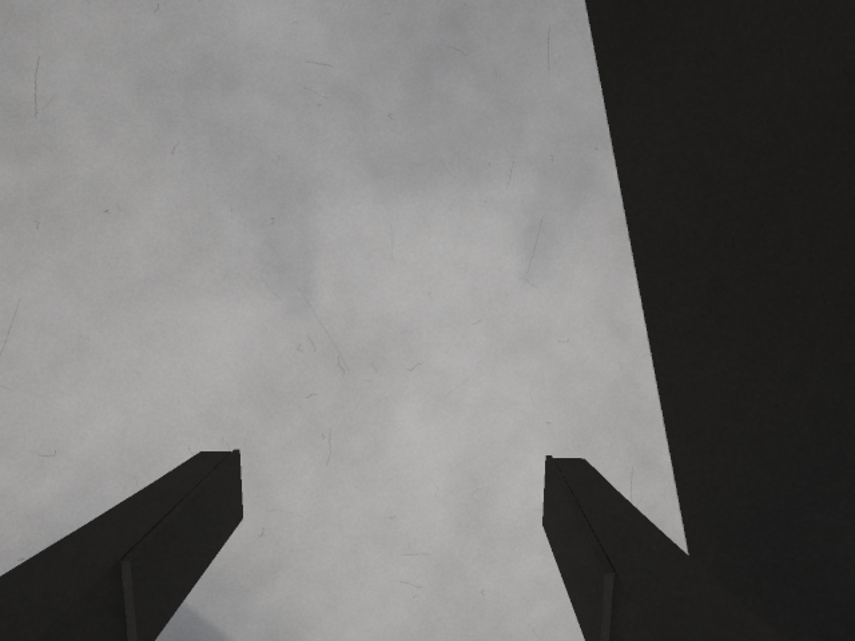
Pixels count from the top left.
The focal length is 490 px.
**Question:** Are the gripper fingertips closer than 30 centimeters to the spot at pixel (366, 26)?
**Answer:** Yes

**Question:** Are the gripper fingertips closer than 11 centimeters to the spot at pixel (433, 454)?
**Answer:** Yes

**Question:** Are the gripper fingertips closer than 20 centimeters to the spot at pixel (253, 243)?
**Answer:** Yes

